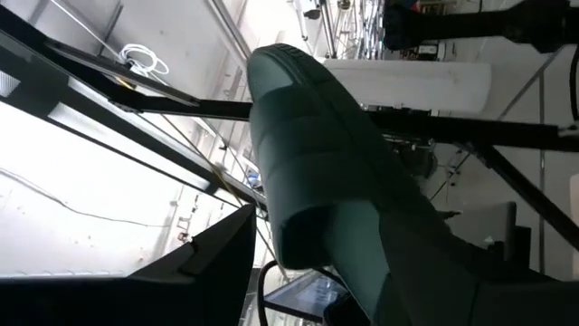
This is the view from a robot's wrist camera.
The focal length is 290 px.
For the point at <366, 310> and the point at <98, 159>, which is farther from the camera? The point at <98, 159>
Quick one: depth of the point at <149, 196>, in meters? 2.64 meters
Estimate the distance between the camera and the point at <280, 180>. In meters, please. 0.14 meters
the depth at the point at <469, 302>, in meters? 0.06 meters
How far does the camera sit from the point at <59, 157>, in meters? 1.91 meters
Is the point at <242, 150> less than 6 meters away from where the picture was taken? Yes
